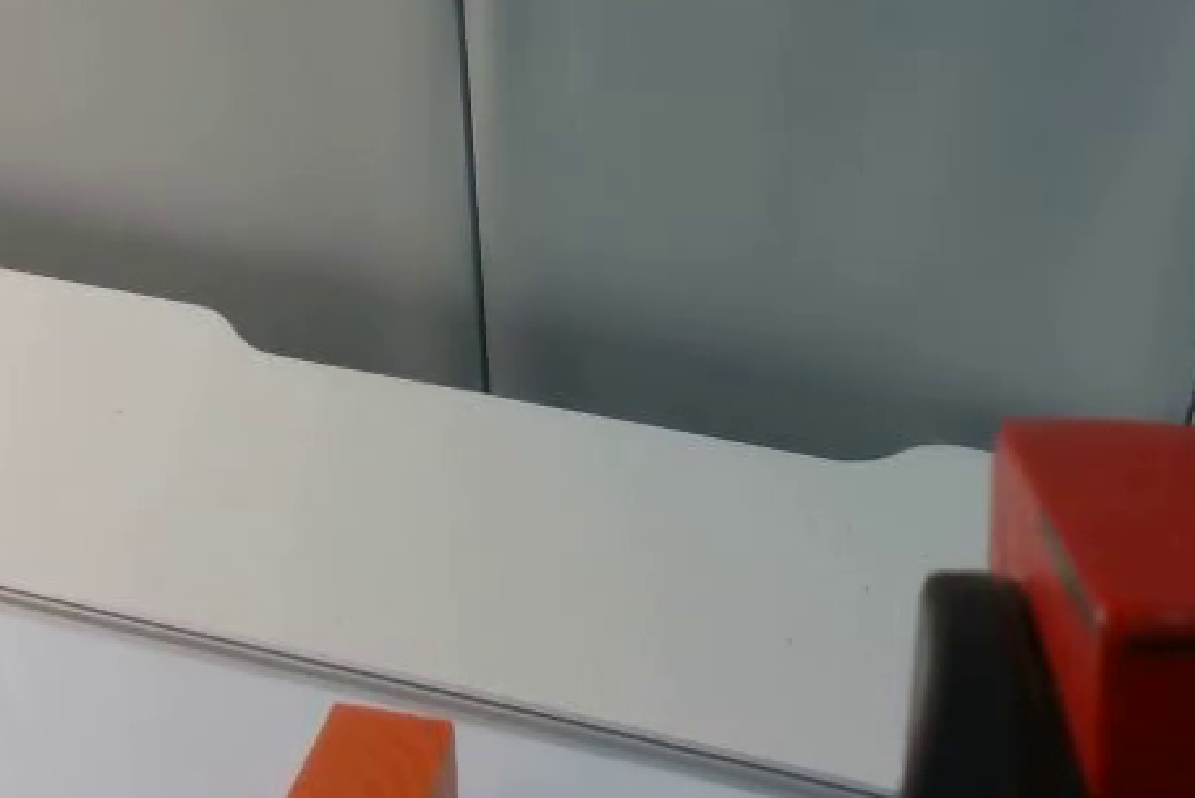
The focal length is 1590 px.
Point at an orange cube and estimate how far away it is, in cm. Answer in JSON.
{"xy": [375, 780], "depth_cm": 59.2}
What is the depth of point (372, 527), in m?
0.783
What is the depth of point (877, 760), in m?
0.687
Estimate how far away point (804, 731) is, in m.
0.698
